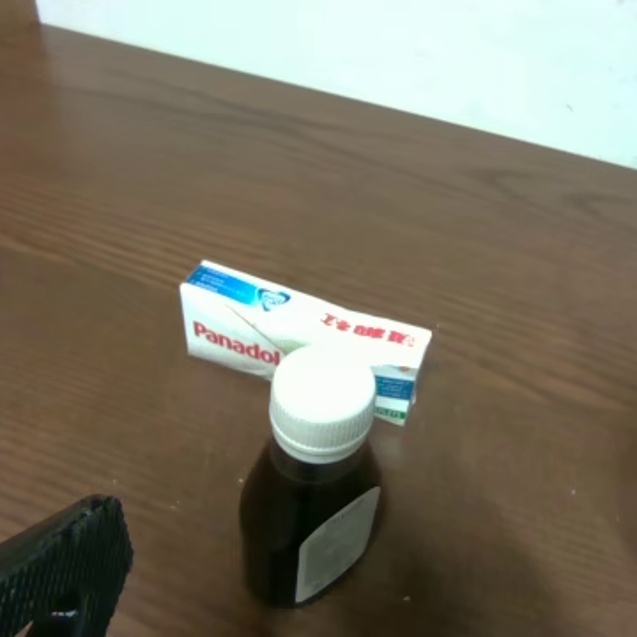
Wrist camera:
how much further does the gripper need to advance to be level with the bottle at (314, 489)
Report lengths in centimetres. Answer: Looks like 6.1 centimetres.
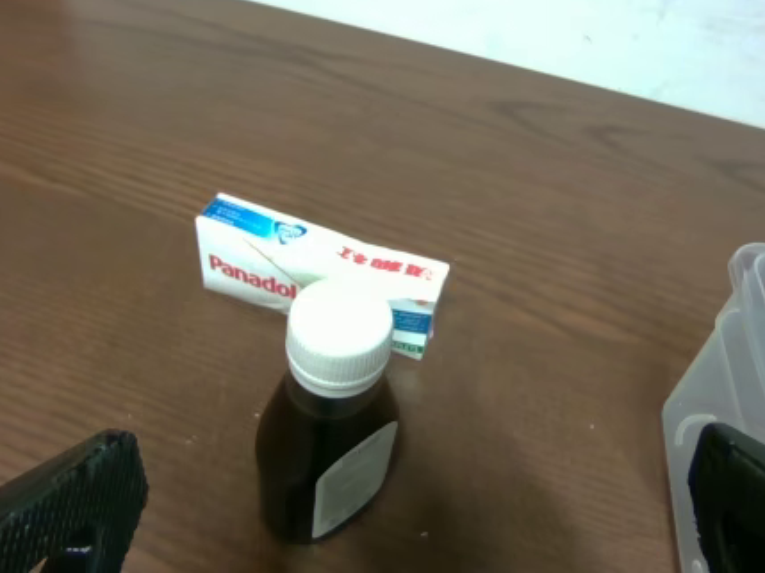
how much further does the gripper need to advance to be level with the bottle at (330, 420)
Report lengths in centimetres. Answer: Looks like 6.1 centimetres.
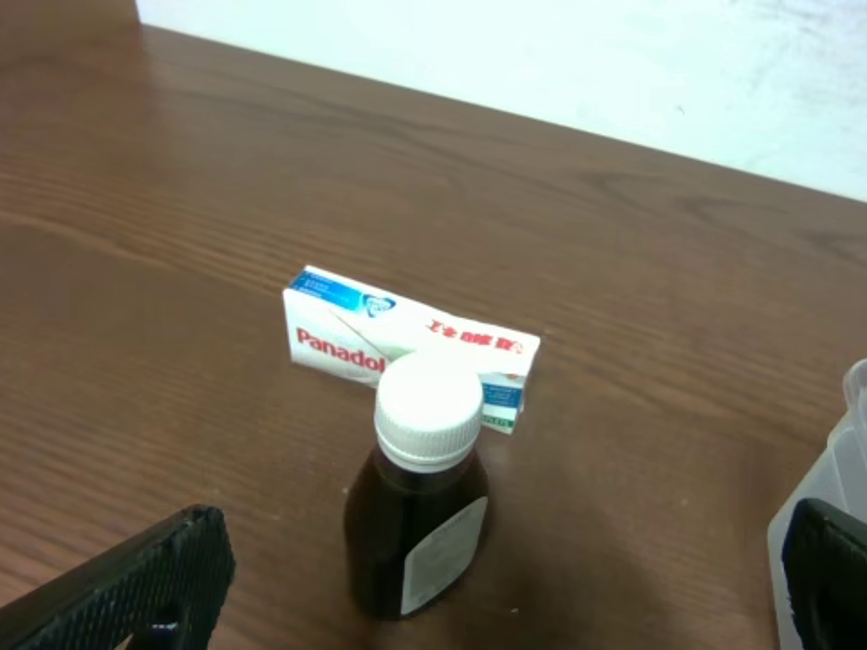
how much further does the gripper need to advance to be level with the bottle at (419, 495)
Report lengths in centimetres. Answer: Looks like 6.1 centimetres.
